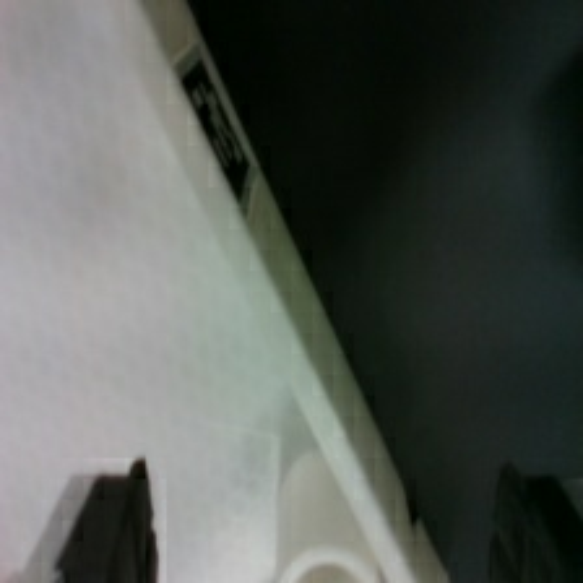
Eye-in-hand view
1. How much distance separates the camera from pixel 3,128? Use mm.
Maybe 122mm.
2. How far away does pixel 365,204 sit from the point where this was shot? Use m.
Roughly 0.129m from the viewpoint.
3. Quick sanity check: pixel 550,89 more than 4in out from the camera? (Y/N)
Y.
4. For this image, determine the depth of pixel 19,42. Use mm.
Pixel 19,42 sits about 117mm away.
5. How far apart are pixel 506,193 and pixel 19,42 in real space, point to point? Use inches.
Somewhere around 5.7in.
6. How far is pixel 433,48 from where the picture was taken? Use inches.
Roughly 4.6in.
